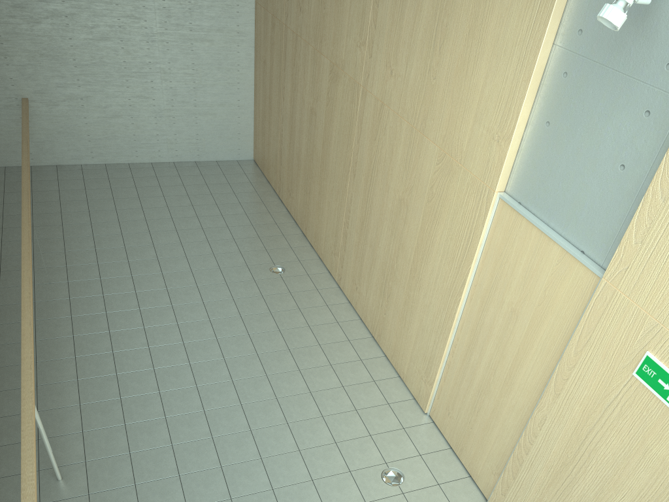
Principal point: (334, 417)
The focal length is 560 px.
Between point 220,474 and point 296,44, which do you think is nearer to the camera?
point 220,474

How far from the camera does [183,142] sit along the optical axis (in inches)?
324

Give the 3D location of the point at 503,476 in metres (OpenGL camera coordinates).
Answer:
(1.24, -0.43, -4.09)

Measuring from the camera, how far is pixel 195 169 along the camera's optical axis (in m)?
8.26

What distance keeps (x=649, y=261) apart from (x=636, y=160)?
512 mm

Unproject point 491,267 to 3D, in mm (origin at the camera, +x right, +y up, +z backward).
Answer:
(1084, 1032, -3831)

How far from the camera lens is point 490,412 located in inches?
163

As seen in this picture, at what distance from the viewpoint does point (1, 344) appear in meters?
5.07

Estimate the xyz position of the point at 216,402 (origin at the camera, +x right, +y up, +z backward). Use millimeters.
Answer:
(-1030, 124, -4847)

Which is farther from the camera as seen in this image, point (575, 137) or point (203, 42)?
point (203, 42)

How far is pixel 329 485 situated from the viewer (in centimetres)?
434

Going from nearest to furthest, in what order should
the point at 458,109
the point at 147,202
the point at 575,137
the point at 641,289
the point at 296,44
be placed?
the point at 641,289
the point at 575,137
the point at 458,109
the point at 296,44
the point at 147,202

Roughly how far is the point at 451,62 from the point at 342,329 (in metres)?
2.63

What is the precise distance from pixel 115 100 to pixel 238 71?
1744mm

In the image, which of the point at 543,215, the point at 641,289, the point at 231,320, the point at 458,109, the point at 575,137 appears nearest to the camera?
the point at 641,289

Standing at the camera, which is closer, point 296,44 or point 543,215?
point 543,215

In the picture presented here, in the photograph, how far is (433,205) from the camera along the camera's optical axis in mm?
4306

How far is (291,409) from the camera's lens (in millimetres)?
4895

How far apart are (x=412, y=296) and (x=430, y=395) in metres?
0.88

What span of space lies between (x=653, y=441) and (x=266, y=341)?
12.0ft

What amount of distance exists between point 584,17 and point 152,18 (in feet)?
20.8

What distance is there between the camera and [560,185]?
3.19 m

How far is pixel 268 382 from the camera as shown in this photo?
5107mm
